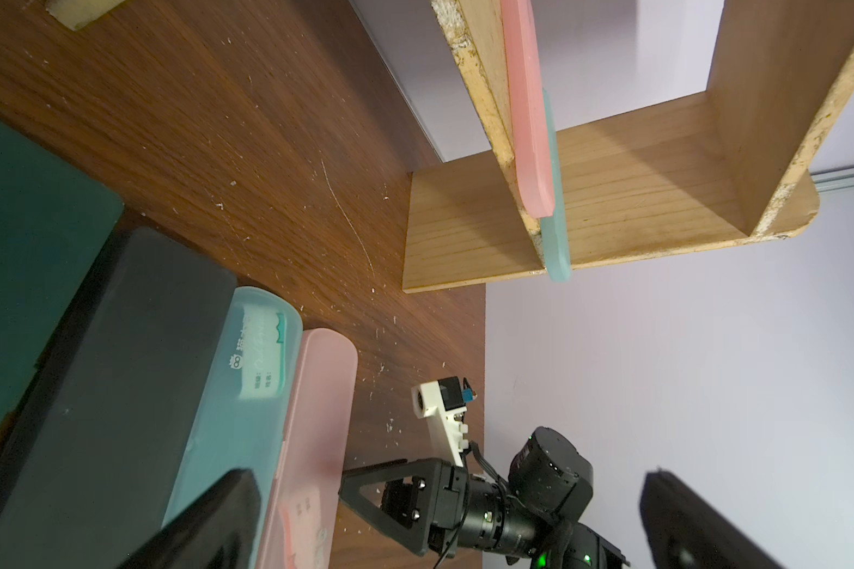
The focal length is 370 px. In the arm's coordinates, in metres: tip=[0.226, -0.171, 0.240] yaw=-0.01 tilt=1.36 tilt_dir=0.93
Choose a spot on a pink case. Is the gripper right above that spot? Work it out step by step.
Pink case: at (303, 504)
Going straight down, the gripper lands at: (26, 473)
Gap right in the image: about 0.185 m
Gap up in the image: about -0.028 m
Image right, in the arm's axes = (cos(yaw), sin(yaw)) = (cos(-0.01), sin(-0.01)) = (1.000, -0.010)
Image up, in the arm's axes = (-sin(yaw), cos(yaw)) = (0.010, 1.000)
Move = gap right * image right + gap up * image up = 0.185 * (1.000, -0.010) + (-0.028) * (0.010, 1.000) = (0.185, -0.030) m
Goal = tip + move = (0.226, -0.171) + (0.185, -0.030) = (0.411, -0.201) m
Length of the move = sqrt(0.185^2 + (-0.030)^2) = 0.187 m
Lined up (within 0.02 m)? 0.187 >= 0.02, so no
